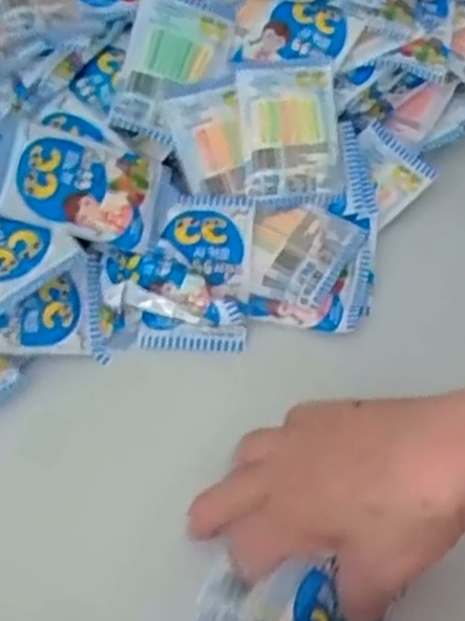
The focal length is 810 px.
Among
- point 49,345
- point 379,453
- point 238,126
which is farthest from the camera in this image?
point 238,126

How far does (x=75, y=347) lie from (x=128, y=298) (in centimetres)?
4.3

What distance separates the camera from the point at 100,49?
0.540 metres

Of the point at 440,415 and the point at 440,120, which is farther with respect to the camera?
the point at 440,120

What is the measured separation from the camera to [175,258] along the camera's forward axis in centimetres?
51.1

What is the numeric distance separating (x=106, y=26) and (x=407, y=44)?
20.6 cm

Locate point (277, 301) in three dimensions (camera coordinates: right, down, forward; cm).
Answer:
(2.9, -0.6, 51.5)

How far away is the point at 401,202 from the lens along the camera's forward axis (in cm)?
55.5

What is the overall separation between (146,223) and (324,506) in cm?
24.9

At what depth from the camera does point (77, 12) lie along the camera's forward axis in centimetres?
53.9

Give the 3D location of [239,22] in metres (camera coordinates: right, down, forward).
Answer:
(0.005, -0.199, 0.560)

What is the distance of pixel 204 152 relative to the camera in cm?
54.3

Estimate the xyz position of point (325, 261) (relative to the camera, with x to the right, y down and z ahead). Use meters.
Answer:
(0.060, -0.031, 0.521)

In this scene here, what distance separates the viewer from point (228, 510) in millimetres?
389

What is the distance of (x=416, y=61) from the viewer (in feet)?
1.840

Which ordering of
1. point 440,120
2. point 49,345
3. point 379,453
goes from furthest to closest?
point 440,120 > point 49,345 > point 379,453

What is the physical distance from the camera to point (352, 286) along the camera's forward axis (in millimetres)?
518

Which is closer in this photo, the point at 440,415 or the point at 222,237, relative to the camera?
the point at 440,415

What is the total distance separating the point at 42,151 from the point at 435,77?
276 millimetres

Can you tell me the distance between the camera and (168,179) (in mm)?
539

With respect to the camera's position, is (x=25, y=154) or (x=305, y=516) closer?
(x=305, y=516)

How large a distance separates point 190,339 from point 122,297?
48 millimetres
